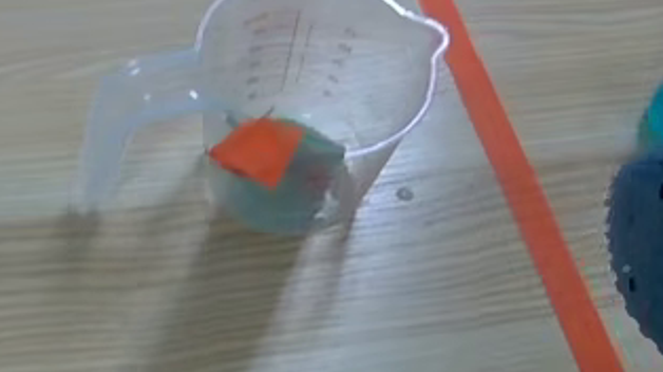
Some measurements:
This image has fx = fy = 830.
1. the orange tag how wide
0.9in.
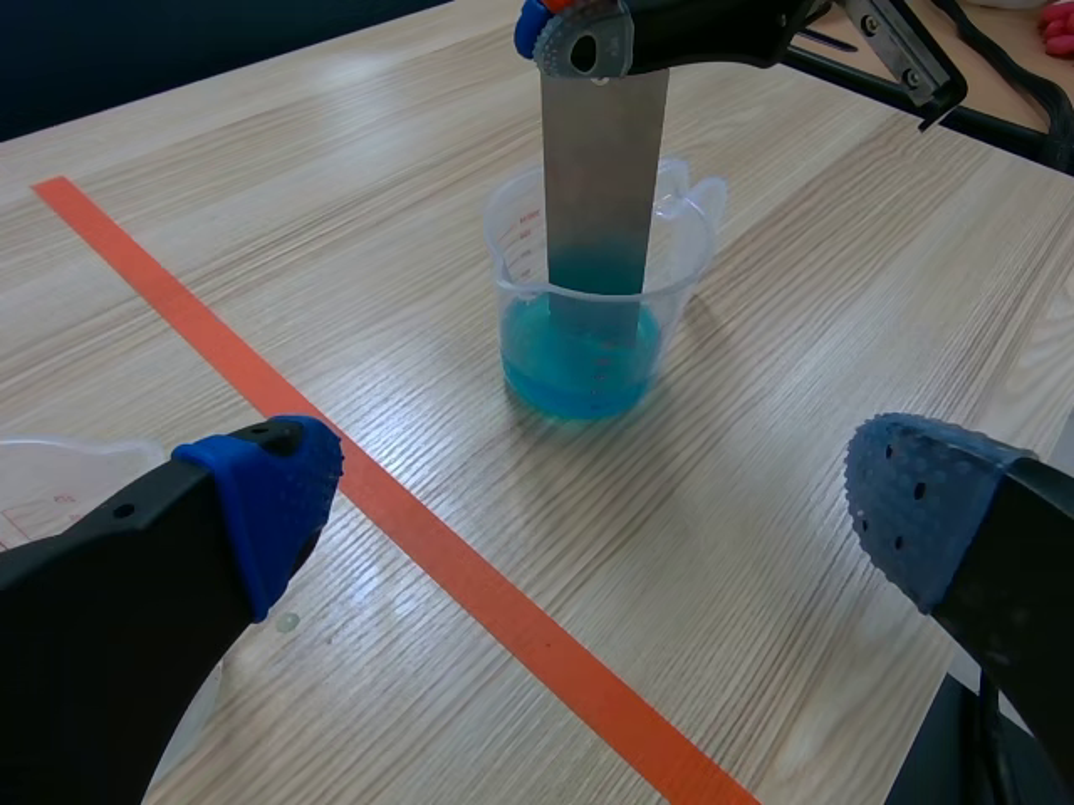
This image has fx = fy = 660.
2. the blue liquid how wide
2.7in.
